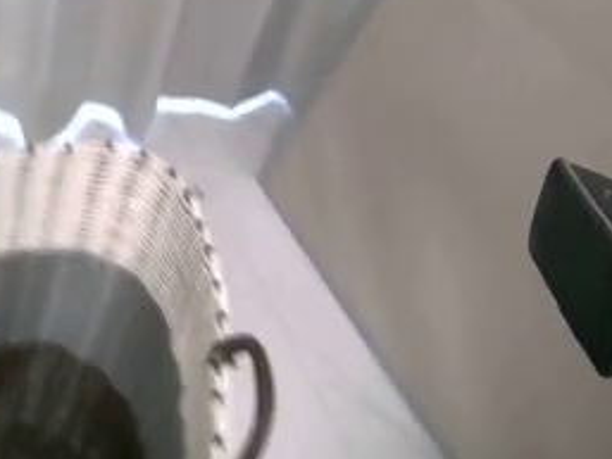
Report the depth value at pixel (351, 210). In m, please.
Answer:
Roughly 1.310 metres.
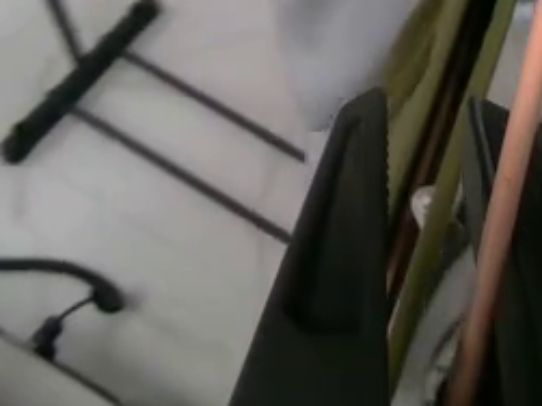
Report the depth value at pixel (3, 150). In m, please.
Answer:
Roughly 1.259 metres.
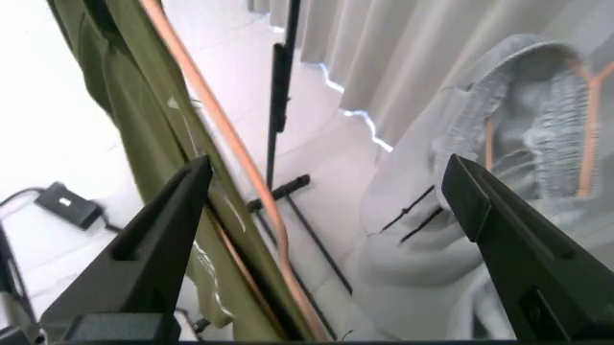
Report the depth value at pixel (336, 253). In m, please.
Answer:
Roughly 1.224 metres.
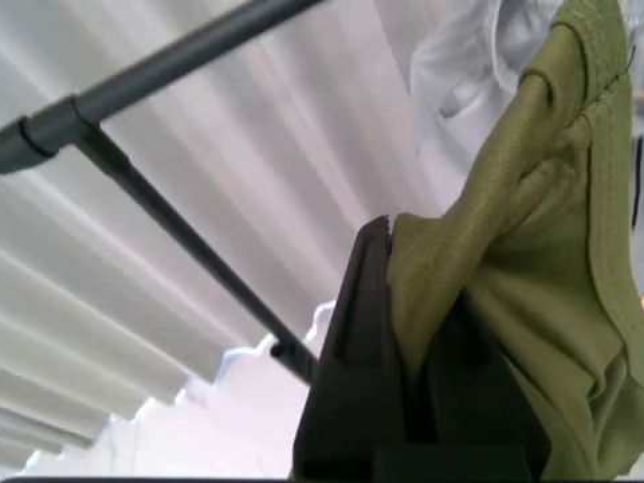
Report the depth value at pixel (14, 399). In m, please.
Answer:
Roughly 1.409 metres.
